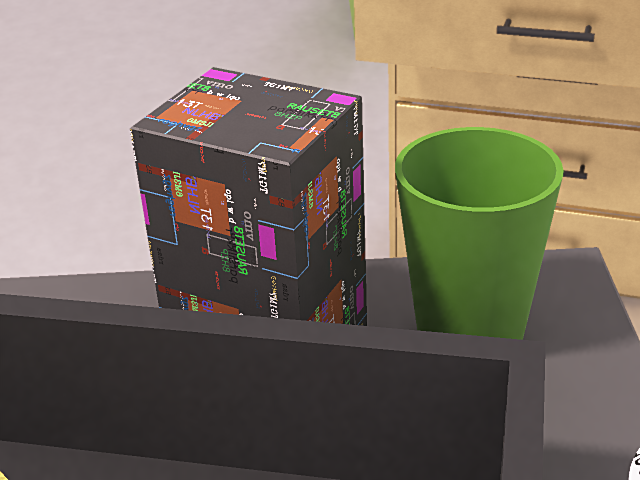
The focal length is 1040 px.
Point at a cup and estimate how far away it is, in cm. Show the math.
Pixel: (471, 245)
Edges: (402, 224), (547, 237)
Apparent span = sqrt((547 - 402)^2 + (237 - 224)^2) = 146 px
Actual span ≈ 6.3 cm
Depth = focal length * actual span / apparent span = 1040 * 6.3 / 146 = 44.9 cm
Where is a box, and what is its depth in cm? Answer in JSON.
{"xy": [256, 199], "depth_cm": 40.2}
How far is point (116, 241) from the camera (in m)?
2.060
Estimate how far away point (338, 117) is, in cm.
41.4
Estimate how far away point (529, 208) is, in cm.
42.9
